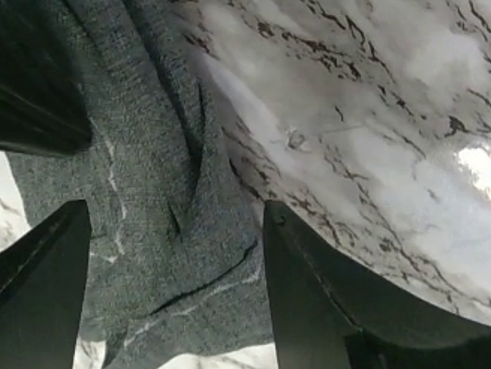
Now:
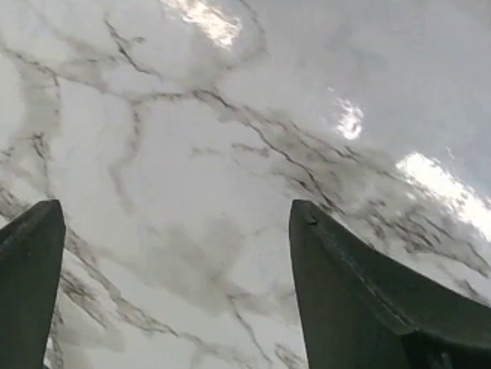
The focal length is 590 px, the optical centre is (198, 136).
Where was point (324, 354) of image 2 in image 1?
on the gripper
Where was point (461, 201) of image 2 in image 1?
out of view
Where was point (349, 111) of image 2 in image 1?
out of view
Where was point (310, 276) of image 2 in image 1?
on the gripper
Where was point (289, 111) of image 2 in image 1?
out of view
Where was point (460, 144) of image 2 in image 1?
out of view
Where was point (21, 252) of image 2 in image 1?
on the gripper
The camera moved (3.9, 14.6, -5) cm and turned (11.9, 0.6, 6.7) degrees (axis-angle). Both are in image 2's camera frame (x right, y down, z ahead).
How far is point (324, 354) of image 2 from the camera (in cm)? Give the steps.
Same point in image 1: it moves with the camera, so can't triangulate
Depth by eye ≈ 10.8 cm
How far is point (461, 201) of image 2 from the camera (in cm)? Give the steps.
Same point in image 1: out of view, so can't triangulate
Depth by eye ≈ 22.2 cm
